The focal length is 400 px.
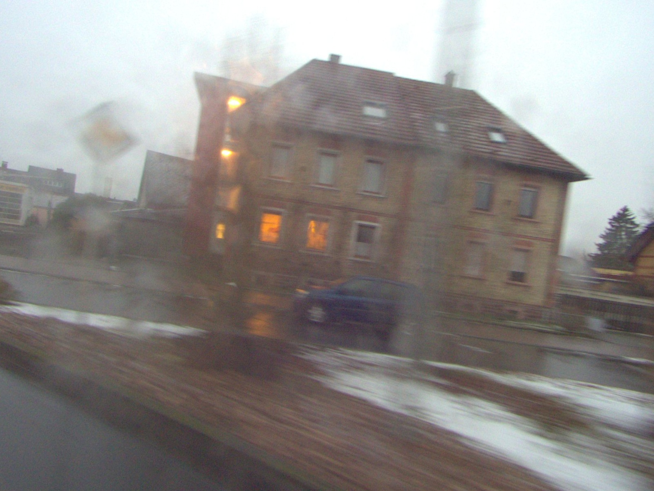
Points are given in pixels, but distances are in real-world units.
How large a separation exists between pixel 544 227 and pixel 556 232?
64 cm

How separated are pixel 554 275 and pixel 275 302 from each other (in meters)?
17.8

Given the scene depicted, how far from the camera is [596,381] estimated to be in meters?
8.68

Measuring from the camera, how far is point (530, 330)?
50.7 feet

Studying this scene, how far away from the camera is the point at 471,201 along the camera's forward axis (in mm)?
6371

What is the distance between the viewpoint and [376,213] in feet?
62.4

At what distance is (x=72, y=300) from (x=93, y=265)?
6.87 m

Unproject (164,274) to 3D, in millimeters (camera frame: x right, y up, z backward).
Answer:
(-2354, -406, -5832)

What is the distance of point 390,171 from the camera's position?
6.40 meters

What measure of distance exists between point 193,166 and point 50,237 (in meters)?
22.4

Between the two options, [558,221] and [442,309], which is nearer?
[442,309]

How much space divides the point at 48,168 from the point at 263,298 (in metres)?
3.08

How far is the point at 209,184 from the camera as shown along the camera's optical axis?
492cm

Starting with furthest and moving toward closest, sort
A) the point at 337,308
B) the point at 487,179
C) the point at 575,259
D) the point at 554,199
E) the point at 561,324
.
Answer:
1. the point at 575,259
2. the point at 554,199
3. the point at 561,324
4. the point at 337,308
5. the point at 487,179

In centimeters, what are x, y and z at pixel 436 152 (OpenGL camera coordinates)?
(87, 70, -320)

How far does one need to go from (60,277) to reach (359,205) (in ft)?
39.5

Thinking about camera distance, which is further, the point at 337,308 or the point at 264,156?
the point at 337,308

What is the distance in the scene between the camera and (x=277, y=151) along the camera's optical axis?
18.4ft

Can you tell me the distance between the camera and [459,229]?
6289 millimetres

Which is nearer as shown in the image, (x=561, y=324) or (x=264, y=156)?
(x=264, y=156)

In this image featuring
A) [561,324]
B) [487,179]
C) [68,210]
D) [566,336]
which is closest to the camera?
[487,179]

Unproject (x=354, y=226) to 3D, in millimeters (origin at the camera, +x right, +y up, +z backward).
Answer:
(1309, 843, -18927)

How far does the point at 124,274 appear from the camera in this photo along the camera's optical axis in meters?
14.2
